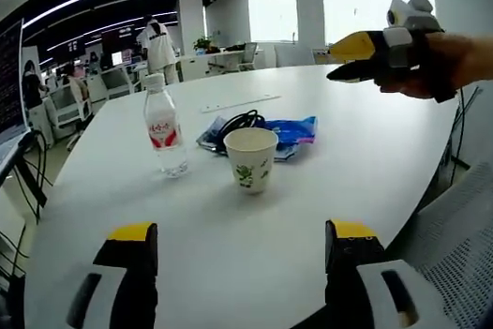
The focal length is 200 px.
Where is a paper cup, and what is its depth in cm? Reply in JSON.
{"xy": [250, 159], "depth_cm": 25.1}
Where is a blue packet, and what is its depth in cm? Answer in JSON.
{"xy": [291, 133], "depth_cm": 38.7}
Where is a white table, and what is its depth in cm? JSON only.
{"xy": [357, 167], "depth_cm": 31.6}
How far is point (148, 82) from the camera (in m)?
0.263
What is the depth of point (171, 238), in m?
0.218
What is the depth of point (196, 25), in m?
5.313
